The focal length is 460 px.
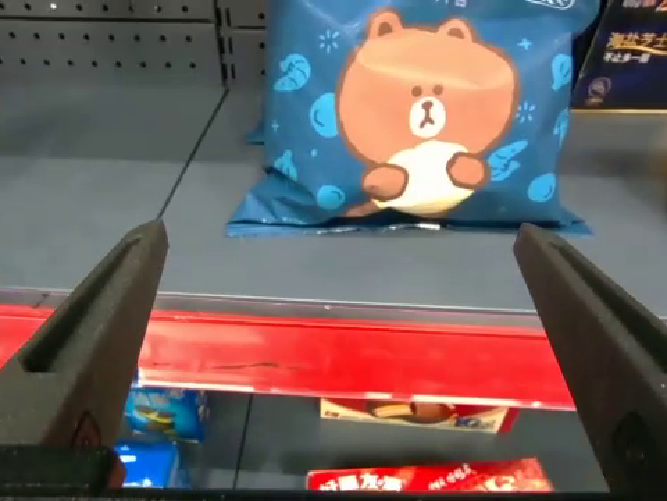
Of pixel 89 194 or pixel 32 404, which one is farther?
pixel 89 194

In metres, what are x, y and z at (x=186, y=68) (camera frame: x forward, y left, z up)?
(0.444, 0.146, 0.181)

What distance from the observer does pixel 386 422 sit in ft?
2.093

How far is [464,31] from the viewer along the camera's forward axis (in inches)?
9.13

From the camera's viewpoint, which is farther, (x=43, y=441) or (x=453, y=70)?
(x=453, y=70)

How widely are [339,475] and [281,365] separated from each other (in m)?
0.307

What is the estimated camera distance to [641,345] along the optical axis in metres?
0.086

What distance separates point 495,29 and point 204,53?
30.0cm

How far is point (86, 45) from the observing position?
0.426 meters

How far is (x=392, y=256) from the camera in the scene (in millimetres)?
261

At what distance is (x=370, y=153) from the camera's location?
0.249 m

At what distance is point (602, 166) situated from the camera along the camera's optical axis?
354 millimetres

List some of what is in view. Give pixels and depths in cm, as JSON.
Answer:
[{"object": "blue bear bag", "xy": [417, 118], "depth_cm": 24.5}]

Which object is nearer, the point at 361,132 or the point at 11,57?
the point at 361,132

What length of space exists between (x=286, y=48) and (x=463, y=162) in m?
0.113

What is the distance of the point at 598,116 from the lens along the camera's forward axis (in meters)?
0.426

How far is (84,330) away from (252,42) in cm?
41.0

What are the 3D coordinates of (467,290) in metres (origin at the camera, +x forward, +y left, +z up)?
(0.241, -0.070, -0.021)
